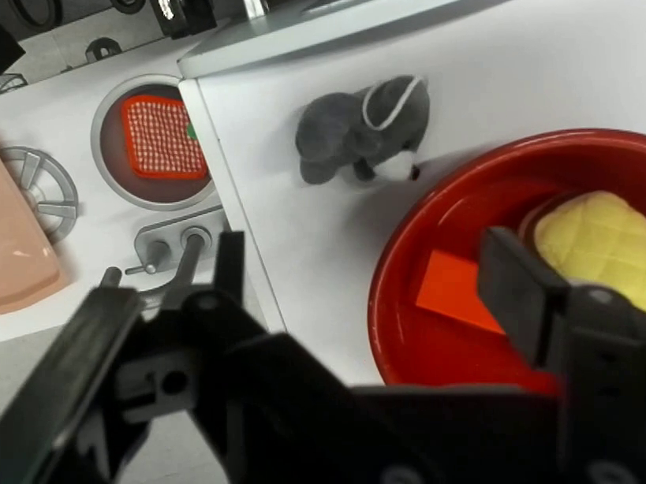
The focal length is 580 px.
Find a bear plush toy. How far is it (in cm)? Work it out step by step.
Position in the image: (362, 128)
Edge pixels: (296, 132), (426, 127)
Size in the image = sqrt((426 - 296)**2 + (132 - 127)**2) = 130 px
True size ~ 6.1 cm
Distance from the camera = focal length * true size / size in the image = 580 * 6.1 / 130 = 27.2 cm
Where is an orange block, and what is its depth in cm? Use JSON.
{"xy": [449, 297], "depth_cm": 28.7}
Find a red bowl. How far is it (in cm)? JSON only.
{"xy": [432, 351], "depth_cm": 30.3}
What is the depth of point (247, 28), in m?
0.314
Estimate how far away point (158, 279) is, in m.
0.716
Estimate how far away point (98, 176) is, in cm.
70.5
